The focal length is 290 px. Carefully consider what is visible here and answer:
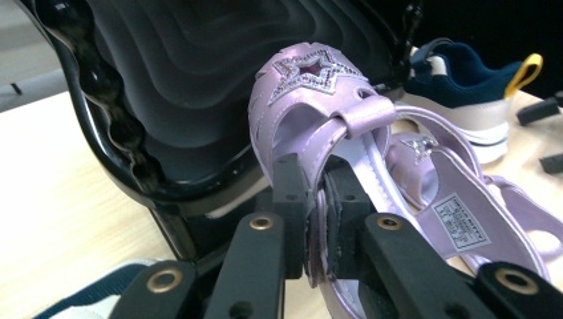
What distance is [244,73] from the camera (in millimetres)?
229

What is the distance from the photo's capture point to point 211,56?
228 mm

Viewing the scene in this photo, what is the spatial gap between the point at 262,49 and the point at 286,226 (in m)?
0.196

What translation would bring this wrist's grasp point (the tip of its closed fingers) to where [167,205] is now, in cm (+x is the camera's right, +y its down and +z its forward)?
(-7.7, 2.0, 5.7)

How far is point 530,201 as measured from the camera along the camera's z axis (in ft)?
0.785

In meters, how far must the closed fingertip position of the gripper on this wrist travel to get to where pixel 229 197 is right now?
0.081

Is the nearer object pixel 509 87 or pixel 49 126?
pixel 509 87

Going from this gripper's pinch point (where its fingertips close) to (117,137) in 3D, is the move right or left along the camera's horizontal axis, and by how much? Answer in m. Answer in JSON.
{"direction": "left", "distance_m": 0.090}

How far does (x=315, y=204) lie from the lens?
0.092 metres

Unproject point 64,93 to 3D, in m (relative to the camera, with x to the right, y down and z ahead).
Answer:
(-0.311, -0.094, 0.408)

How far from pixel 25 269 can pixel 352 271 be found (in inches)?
11.43

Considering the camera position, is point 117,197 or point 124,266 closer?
point 124,266

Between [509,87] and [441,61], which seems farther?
[441,61]

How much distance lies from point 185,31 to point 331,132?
190mm

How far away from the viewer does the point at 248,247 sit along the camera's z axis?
0.064 m

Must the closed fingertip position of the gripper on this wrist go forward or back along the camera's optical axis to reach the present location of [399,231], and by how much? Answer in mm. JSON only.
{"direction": "back", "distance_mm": 45}

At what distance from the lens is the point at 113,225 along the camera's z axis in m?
0.271

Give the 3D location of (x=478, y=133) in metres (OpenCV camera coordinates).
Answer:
(0.209, -0.028, 0.304)

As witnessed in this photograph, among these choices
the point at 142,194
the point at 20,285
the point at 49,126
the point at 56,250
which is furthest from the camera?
the point at 49,126

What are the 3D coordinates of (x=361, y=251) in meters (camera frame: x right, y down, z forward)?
(0.022, 0.025, 0.078)

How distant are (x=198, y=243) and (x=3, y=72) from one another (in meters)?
1.866

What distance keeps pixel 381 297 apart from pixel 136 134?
0.130 meters

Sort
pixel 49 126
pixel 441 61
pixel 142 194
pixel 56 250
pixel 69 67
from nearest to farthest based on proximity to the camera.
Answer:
pixel 142 194, pixel 69 67, pixel 56 250, pixel 441 61, pixel 49 126

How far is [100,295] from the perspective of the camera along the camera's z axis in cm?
18.6

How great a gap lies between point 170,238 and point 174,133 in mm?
79

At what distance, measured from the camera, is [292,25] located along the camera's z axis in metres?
0.262

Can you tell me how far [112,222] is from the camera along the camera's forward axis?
273 mm
